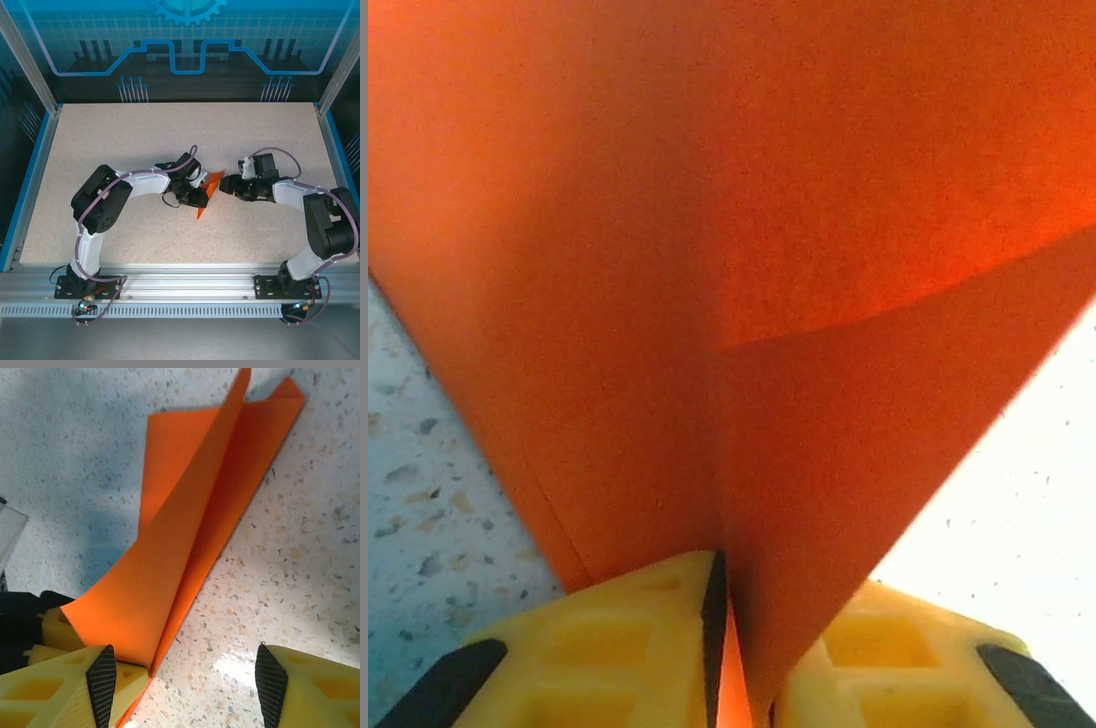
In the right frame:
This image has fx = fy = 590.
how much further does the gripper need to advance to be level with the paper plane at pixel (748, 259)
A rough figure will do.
about 1 centimetre
